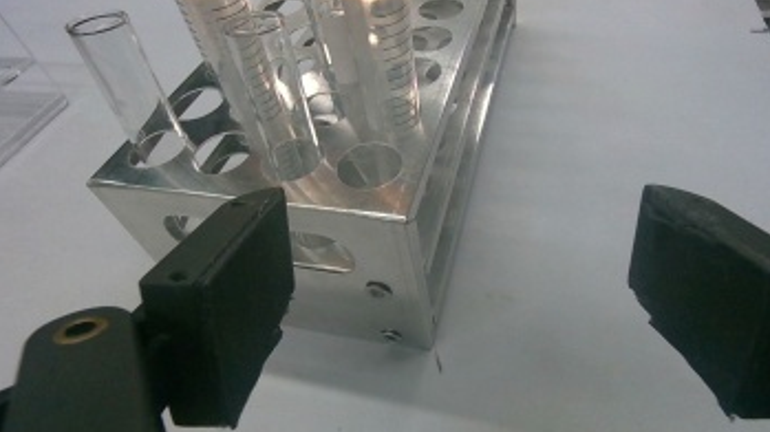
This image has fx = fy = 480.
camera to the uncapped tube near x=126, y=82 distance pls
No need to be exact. Looking through the camera, the uncapped tube near x=126, y=82 is about 13 centimetres away.
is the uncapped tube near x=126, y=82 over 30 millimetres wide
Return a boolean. false
